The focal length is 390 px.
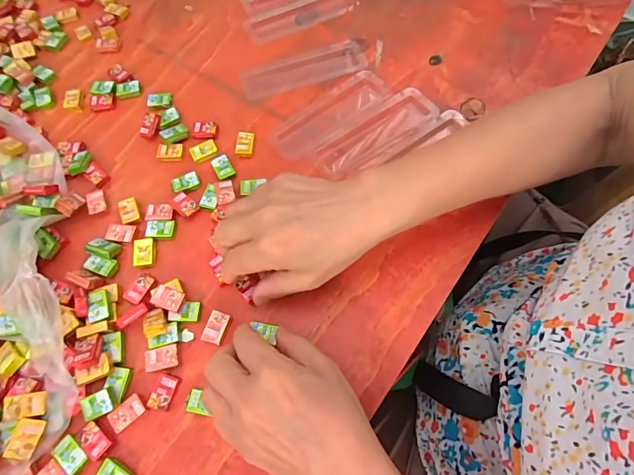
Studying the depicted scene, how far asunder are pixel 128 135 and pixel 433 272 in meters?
0.341

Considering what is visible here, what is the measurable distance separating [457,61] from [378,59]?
0.087 m

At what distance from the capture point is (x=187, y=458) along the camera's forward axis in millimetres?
289

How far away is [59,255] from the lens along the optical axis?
35.7 centimetres

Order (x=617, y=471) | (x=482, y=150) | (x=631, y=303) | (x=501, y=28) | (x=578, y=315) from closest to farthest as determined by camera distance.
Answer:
1. (x=617, y=471)
2. (x=631, y=303)
3. (x=578, y=315)
4. (x=482, y=150)
5. (x=501, y=28)

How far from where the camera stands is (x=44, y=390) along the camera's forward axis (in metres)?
0.297

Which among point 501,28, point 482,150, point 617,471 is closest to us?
point 617,471

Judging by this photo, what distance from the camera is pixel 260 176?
14.87 inches

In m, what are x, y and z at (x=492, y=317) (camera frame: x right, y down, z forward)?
(0.157, 0.072, 0.350)

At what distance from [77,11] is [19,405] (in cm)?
45.6

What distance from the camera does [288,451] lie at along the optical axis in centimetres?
23.5

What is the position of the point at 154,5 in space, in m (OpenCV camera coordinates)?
(-0.208, -0.295, 0.499)

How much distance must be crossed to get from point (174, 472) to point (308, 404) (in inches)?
5.11

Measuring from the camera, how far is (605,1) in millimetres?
452

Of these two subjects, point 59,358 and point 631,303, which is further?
point 59,358

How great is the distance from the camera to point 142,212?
37.0 centimetres

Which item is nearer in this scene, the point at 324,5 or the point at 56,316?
the point at 56,316

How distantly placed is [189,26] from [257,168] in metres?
0.233

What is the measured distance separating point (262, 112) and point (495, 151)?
24.2 centimetres

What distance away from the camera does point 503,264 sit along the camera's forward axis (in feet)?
1.505

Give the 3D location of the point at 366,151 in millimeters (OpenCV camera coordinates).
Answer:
(50, -86, 392)

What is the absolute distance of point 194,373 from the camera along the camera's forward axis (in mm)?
312

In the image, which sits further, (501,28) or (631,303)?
(501,28)
